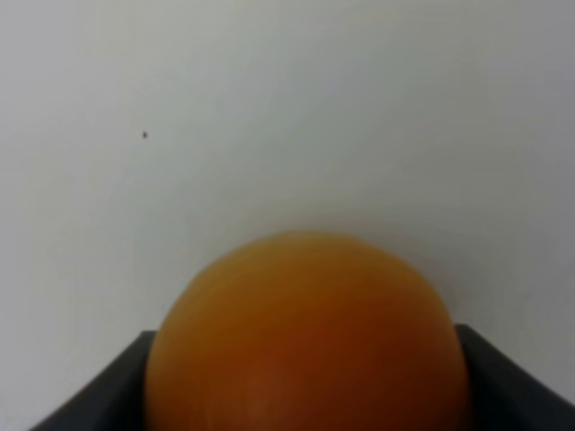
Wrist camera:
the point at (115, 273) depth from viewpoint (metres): 0.145
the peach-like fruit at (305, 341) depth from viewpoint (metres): 0.085
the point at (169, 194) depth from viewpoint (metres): 0.137
